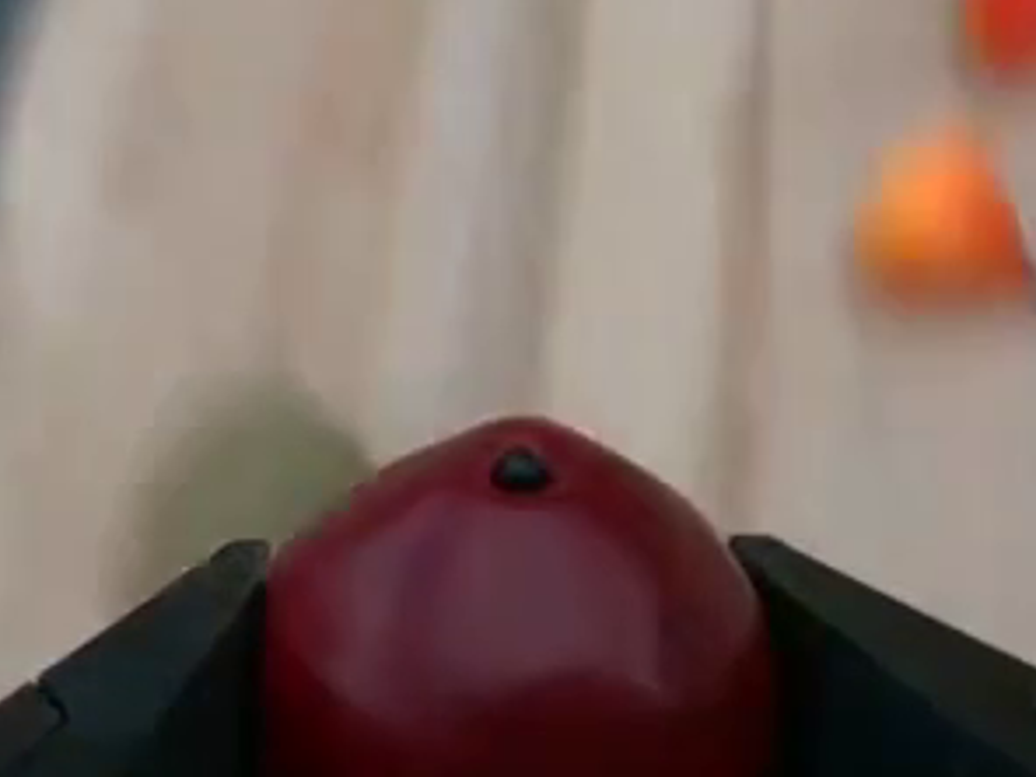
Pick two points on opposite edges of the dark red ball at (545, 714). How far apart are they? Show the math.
Actual size ≈ 3.9 cm
Opposite edges: (265, 704), (776, 724)
Size in pixels = √((776 − 265)² + (724 − 704)²) = 511 px
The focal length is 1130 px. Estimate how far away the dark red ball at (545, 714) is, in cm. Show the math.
Depth = focal length × actual size ÷ size in pixels = 1130 × 3.9 ÷ 511 = 8.6 cm
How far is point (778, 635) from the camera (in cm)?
9.1
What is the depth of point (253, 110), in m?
0.326
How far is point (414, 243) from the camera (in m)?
0.292
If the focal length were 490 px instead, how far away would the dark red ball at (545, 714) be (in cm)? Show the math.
Depth = focal length × actual size ÷ size in pixels = 490 × 3.9 ÷ 511 = 3.7 cm
